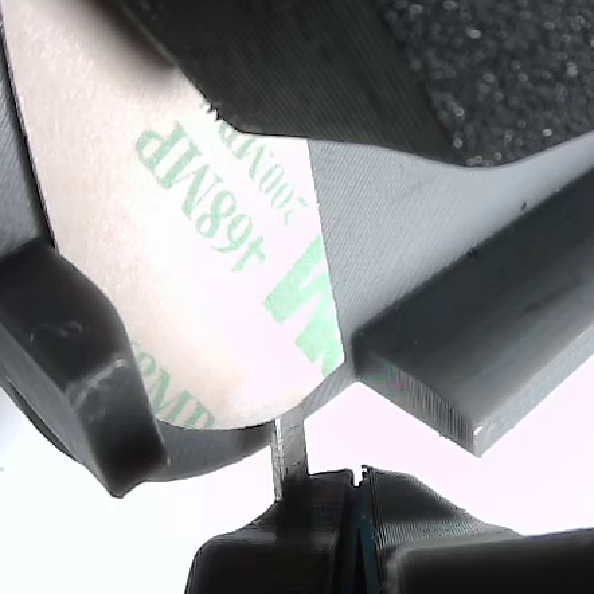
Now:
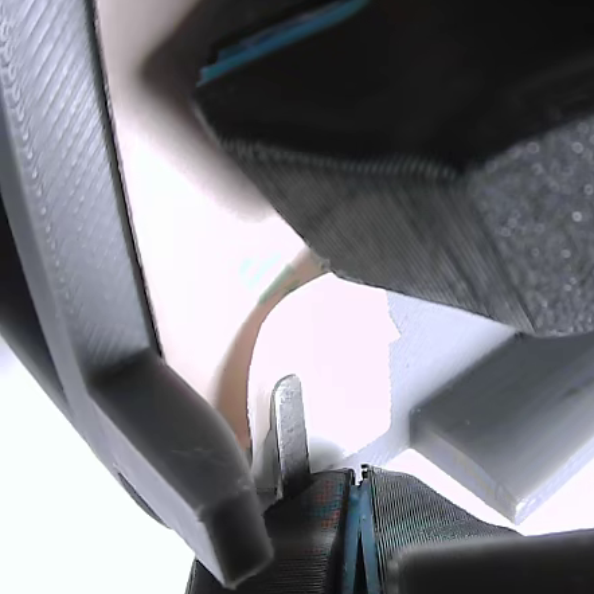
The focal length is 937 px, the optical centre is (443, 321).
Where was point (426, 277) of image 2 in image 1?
[322, 97]
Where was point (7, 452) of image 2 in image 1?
out of view
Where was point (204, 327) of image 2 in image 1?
[100, 212]
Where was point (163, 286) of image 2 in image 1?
[49, 161]
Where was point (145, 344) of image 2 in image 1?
[34, 232]
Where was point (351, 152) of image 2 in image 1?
out of view
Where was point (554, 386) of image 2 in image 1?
[512, 302]
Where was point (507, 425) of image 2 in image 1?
[461, 344]
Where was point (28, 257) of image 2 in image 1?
out of view
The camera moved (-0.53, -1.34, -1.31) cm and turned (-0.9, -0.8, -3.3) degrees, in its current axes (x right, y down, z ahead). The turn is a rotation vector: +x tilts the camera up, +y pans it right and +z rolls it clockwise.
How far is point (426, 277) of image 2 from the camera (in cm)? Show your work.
Same point in image 1: (322, 97)
Lens distortion: too large to triangulate
Depth ≈ 7.6 cm
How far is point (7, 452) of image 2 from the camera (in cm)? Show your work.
Same point in image 1: out of view, so can't triangulate
Depth ≈ 9.3 cm
